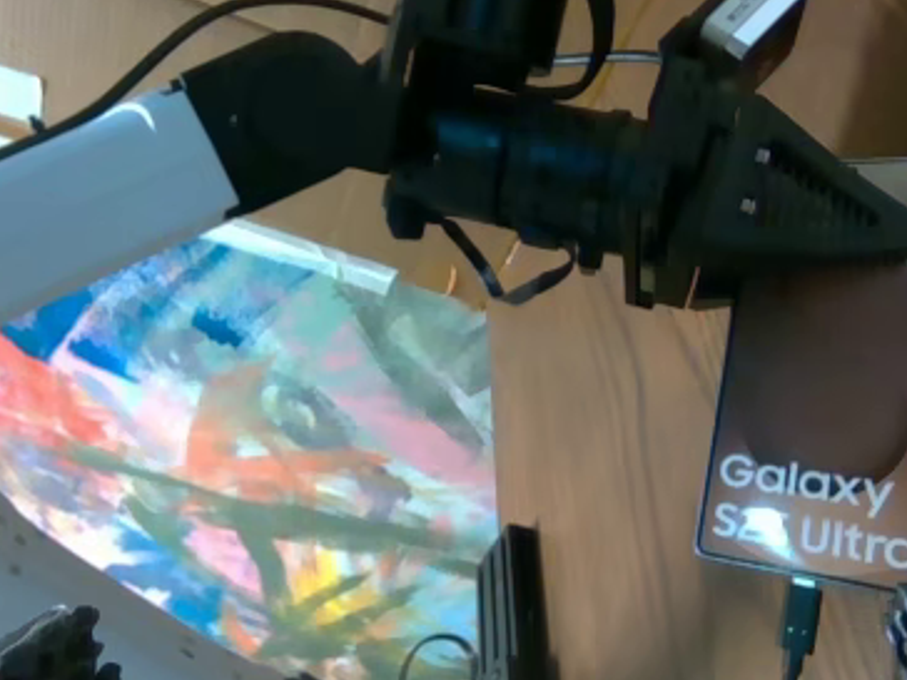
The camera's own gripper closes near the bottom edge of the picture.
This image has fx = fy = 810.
Prompt: Which way, and how far, should the hand shift sideways to be centered on the phone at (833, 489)?
Response: 12.6 centimetres right

Prompt: Checking: how far is the phone from my camera right now?
Response: approximately 28.0 centimetres

